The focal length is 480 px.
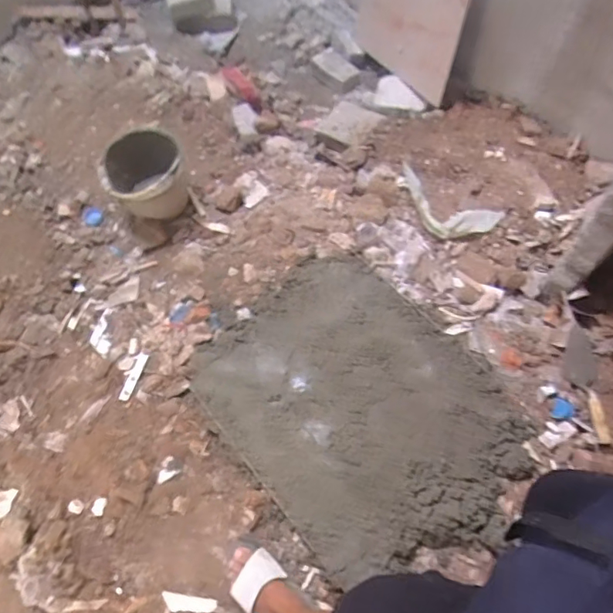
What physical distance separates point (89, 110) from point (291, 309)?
1.292 meters

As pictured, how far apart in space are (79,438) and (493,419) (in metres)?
1.074

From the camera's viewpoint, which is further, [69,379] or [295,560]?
[69,379]

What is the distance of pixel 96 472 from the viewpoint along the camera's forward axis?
4.132ft

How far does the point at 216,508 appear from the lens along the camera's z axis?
45.84 inches

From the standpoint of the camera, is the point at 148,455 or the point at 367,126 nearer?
the point at 148,455

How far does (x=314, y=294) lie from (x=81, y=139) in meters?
1.161

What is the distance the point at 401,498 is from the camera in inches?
44.35

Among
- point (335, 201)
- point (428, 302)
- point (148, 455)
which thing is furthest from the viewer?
point (335, 201)

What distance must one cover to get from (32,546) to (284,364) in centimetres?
75.3

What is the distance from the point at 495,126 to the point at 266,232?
0.929m

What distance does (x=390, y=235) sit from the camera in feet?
5.072

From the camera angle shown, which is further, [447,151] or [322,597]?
[447,151]

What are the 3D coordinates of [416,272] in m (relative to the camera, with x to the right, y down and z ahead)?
(0.343, -0.105, 1.479)

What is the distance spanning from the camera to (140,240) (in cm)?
156.5

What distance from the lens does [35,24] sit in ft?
7.272

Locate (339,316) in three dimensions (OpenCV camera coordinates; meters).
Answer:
(0.095, 0.027, 1.374)

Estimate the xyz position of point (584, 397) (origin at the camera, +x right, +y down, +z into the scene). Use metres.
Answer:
(0.725, 0.236, 1.227)

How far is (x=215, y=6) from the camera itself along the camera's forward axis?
232.7 centimetres

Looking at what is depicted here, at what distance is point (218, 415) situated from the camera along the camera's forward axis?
1.261m

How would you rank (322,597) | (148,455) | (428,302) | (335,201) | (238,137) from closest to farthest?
1. (322,597)
2. (148,455)
3. (428,302)
4. (335,201)
5. (238,137)

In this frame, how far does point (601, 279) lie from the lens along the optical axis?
144.6 centimetres

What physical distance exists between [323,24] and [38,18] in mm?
1358
